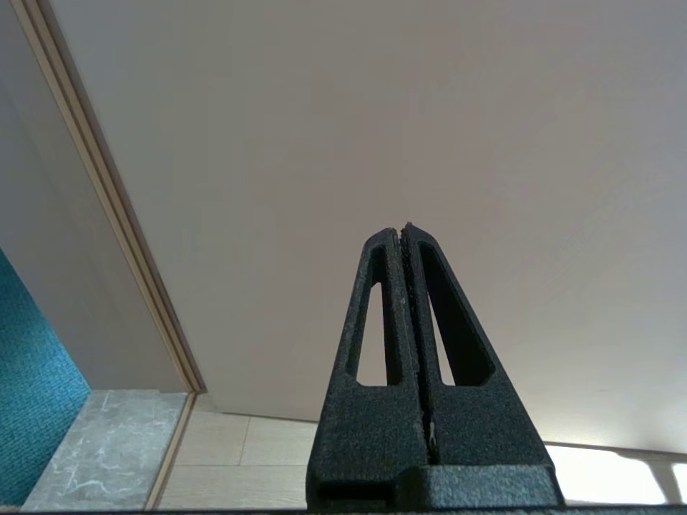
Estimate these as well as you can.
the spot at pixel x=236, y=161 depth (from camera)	61.9 cm
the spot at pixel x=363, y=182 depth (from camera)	60.2 cm
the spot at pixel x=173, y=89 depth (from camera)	57.8 cm
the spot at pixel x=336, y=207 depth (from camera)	63.1 cm
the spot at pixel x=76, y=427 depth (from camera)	96.4 cm
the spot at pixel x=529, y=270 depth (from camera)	63.3 cm
